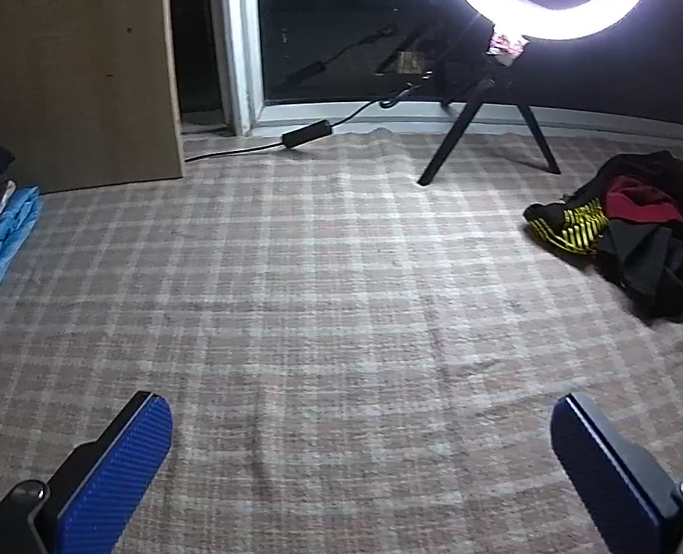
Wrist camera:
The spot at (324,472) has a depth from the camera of 273 millimetres.
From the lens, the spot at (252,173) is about 516 millimetres away.
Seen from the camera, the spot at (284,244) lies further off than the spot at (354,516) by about 176 millimetres.
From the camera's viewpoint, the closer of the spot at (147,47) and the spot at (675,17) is the spot at (147,47).
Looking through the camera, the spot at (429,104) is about 614 millimetres away.
